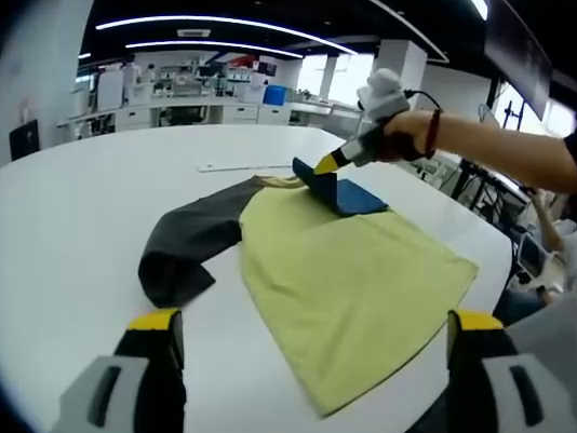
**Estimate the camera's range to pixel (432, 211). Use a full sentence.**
From the viewpoint of this photo, pixel (432, 211) is 0.516 m away.

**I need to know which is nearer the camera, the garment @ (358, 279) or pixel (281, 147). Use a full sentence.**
Comparing the garment @ (358, 279) and pixel (281, 147), the smaller distance from the camera belongs to the garment @ (358, 279).

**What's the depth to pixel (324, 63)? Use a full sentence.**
From where the picture was taken, pixel (324, 63) is about 5.695 m away.

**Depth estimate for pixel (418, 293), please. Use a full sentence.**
The camera sees pixel (418, 293) at a depth of 0.263 m.

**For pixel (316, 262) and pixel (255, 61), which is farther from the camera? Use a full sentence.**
Between pixel (316, 262) and pixel (255, 61), the object deeper in the scene is pixel (255, 61).

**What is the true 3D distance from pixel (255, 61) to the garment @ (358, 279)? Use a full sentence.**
distance from pixel (255, 61) to the garment @ (358, 279) is roughly 7.705 m

